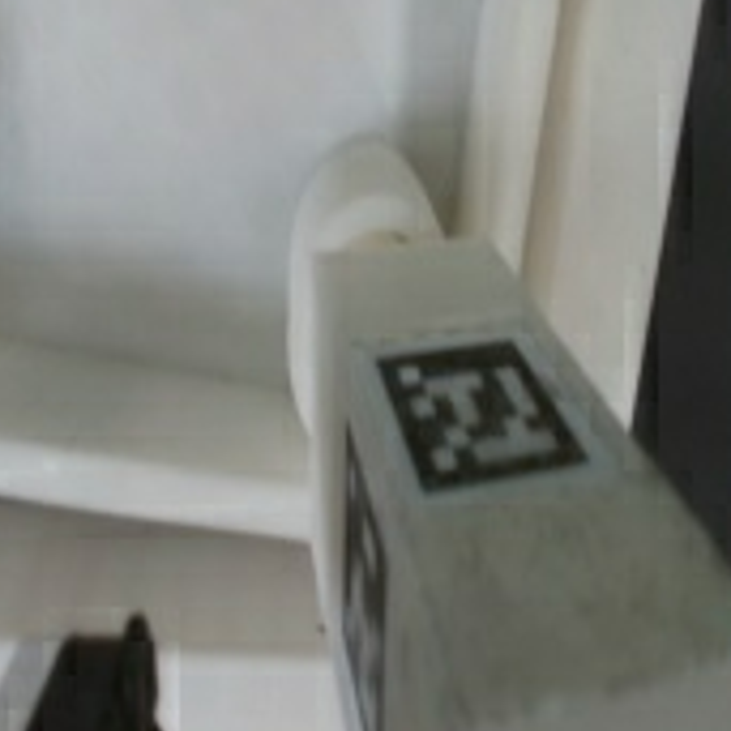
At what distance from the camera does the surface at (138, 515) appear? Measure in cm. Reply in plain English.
Approximately 13.3 cm.

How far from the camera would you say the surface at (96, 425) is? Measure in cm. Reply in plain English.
The depth is 13.8 cm.

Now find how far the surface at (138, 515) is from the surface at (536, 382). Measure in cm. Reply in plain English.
Estimated: 8.1 cm.

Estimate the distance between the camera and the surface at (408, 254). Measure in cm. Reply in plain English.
It's about 11.0 cm away.

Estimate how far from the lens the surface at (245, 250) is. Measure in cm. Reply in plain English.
14.8 cm.

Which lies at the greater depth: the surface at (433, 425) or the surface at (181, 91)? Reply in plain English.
The farther one is the surface at (181, 91).

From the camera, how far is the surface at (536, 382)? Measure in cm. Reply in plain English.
It's roughly 8.8 cm from the lens.

